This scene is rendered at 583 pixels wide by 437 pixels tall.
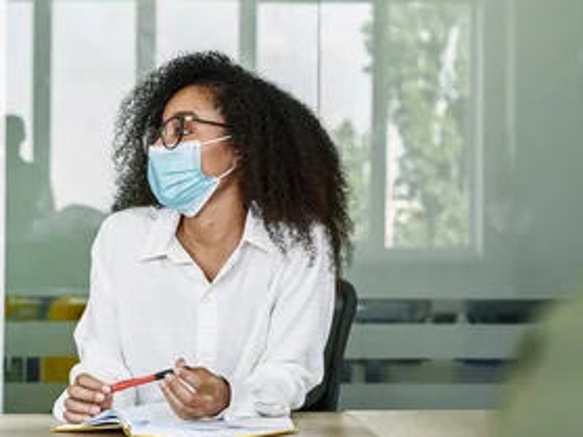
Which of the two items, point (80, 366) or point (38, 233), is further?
point (38, 233)

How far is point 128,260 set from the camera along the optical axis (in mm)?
3216

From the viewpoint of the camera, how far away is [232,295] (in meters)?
3.17

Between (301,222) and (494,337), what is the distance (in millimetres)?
1956

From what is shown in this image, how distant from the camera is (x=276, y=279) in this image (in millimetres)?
3153

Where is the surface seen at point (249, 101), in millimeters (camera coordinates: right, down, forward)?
(-99, -275, 3412)

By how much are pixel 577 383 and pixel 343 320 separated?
272 cm

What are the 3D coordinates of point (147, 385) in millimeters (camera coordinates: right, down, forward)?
(-309, 358, 3098)

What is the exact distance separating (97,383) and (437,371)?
246 centimetres

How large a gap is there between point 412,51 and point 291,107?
5.20 feet

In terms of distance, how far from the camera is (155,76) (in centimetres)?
399

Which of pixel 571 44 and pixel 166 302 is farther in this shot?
pixel 571 44

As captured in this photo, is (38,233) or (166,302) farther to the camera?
(38,233)

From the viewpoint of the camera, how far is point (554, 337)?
0.57 m

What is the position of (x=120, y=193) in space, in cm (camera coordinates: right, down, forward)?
(-42, -6, 357)

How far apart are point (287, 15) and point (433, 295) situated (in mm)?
1090

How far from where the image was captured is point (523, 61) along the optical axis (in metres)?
5.10

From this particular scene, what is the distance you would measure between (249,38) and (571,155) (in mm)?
1199

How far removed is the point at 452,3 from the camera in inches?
200

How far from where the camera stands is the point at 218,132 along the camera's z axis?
10.9 ft

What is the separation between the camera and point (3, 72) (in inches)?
195
